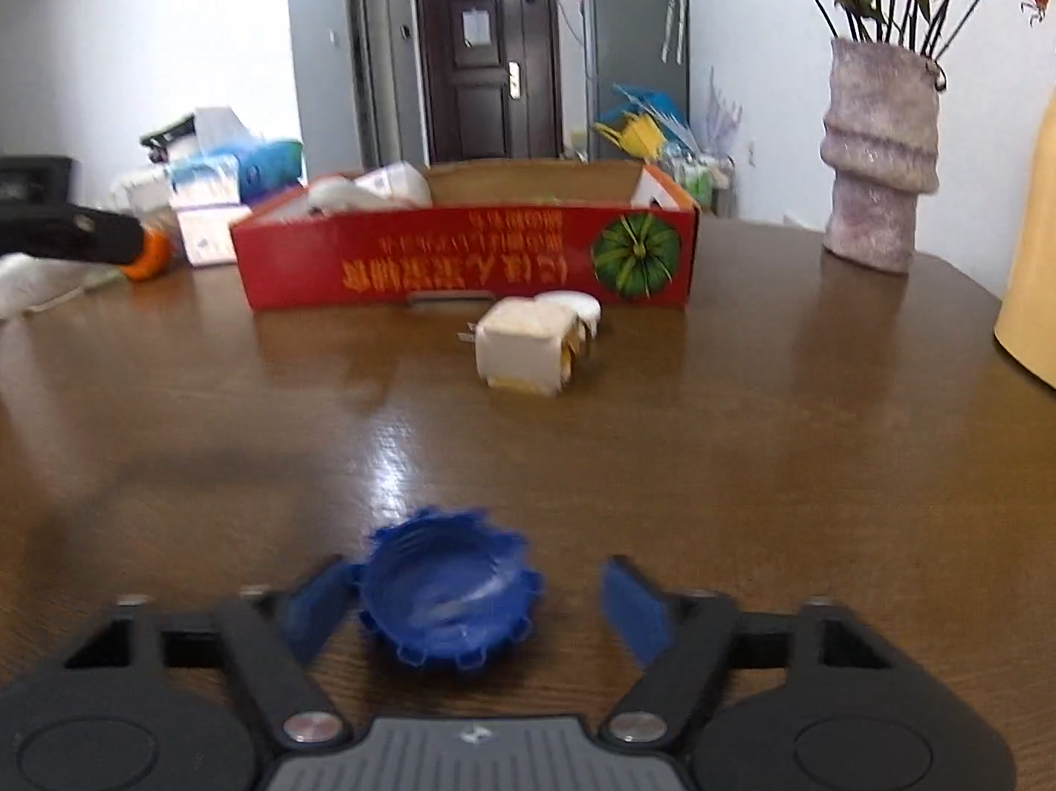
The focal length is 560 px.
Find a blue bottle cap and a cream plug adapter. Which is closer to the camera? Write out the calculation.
Blue bottle cap: pixel (449, 597), depth ≈ 13.2 cm
Cream plug adapter: pixel (528, 347), depth ≈ 25.8 cm
Compare the depths: 13.2 < 25.8
Closer: blue bottle cap
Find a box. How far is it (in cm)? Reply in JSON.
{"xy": [468, 255], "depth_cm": 34.8}
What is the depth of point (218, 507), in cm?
21.4
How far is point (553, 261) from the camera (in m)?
0.343
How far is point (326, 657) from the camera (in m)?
0.154
